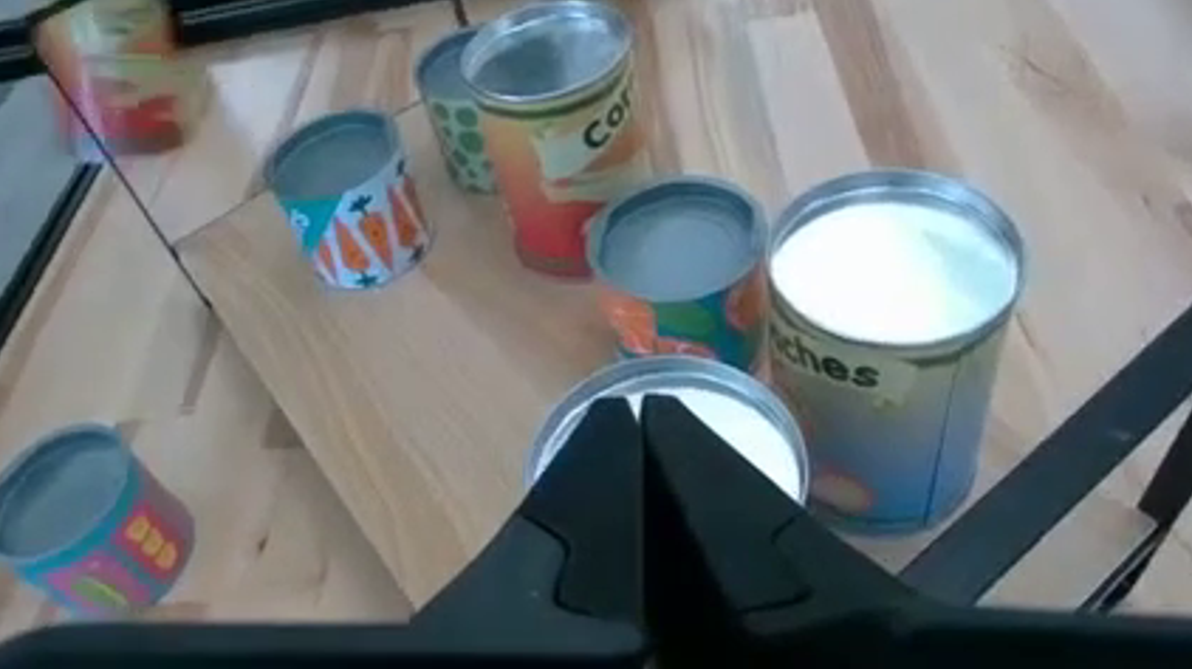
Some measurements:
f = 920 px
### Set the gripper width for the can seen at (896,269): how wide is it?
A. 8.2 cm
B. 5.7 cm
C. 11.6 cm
B.

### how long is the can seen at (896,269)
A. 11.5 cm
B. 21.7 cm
A.

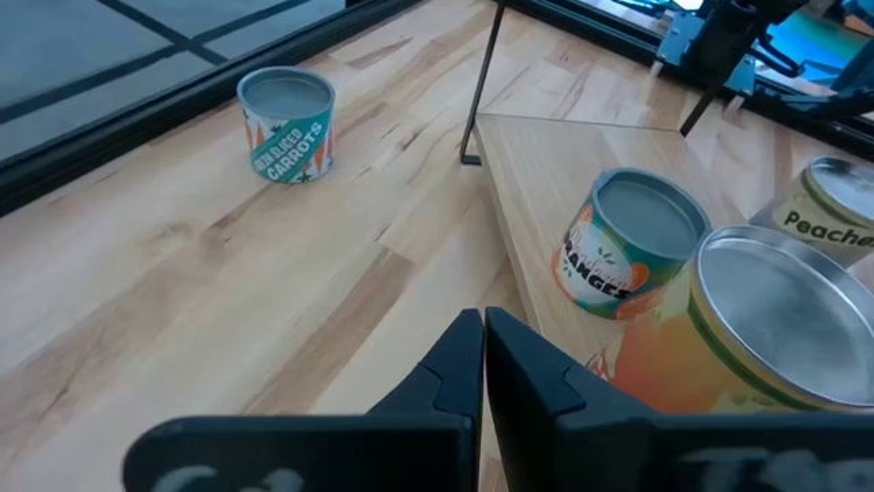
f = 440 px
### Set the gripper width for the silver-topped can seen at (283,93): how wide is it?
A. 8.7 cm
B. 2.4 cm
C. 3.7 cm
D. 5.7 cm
D.

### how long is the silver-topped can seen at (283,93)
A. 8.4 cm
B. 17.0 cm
A.

